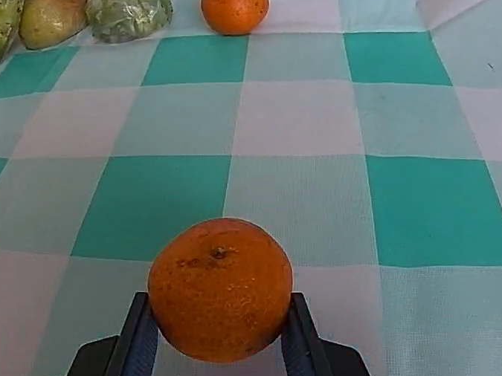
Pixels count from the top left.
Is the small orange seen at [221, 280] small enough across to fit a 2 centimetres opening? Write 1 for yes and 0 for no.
0
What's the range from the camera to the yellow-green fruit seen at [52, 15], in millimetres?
Depth: 292 millimetres.
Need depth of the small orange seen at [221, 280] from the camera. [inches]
Roughly 4 inches from the viewpoint.
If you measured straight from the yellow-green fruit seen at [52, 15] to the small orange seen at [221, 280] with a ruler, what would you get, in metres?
They're about 0.27 metres apart.
